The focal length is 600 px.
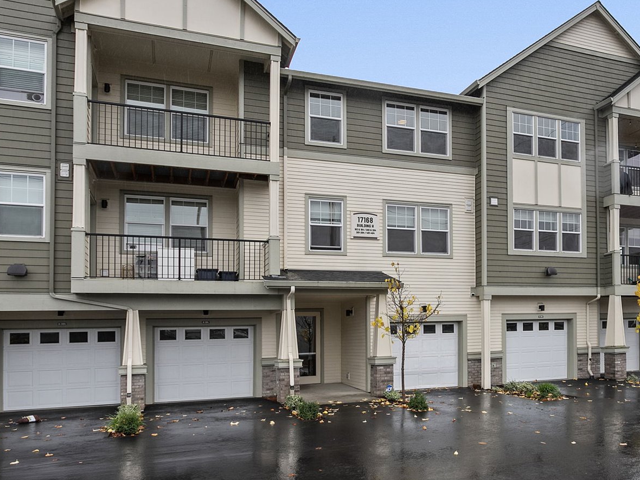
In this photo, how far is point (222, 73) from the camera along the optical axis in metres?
16.1

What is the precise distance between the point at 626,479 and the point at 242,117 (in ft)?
38.3

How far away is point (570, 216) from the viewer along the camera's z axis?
61.7 feet

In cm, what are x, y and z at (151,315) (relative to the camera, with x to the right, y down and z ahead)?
(-403, 180, 1538)

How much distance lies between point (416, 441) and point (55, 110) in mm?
10688

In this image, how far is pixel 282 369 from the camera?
15143mm

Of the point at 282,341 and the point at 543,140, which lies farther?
the point at 543,140

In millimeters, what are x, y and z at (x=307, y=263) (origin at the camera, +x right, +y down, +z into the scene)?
(-314, 631, 16556)

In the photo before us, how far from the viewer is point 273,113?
1483 cm

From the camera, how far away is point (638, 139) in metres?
21.2

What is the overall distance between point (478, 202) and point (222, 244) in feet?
25.4

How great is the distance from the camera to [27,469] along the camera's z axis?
9.64 metres

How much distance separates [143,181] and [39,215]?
248cm

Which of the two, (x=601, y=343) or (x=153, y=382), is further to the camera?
(x=601, y=343)

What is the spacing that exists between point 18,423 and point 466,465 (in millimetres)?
9419

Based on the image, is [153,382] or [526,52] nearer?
[153,382]

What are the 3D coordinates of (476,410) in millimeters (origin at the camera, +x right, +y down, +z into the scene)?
(3615, 3928, 13826)

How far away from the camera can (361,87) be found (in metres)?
16.9

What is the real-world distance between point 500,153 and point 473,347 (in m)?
5.98

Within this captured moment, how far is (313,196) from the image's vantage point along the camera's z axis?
54.8 feet

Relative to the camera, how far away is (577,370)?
19.0 meters
